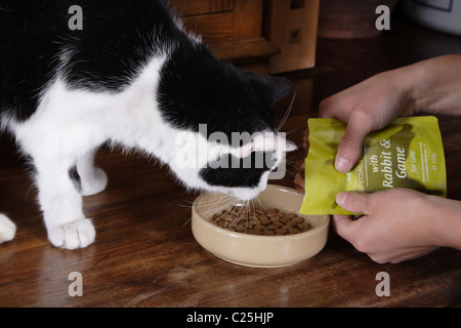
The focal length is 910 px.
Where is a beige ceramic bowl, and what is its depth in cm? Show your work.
Location: (259, 243)
Edges: (192, 228), (326, 237)
Span in the image = sqrt((326 - 192)**2 + (237 - 228)**2) = 134 px
True span ~ 12.8 cm
Distance = focal length * true span / span in the image = 910 * 12.8 / 134 = 86.9 cm
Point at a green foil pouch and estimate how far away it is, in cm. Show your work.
Location: (376, 163)
Edges: (305, 174), (443, 150)
Span in the image = sqrt((443 - 305)**2 + (174 - 150)**2) = 140 px
True span ~ 13.5 cm
Distance = focal length * true span / span in the image = 910 * 13.5 / 140 = 87.8 cm
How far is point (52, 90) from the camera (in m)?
0.888
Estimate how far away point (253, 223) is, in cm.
91.6
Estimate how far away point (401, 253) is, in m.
0.865
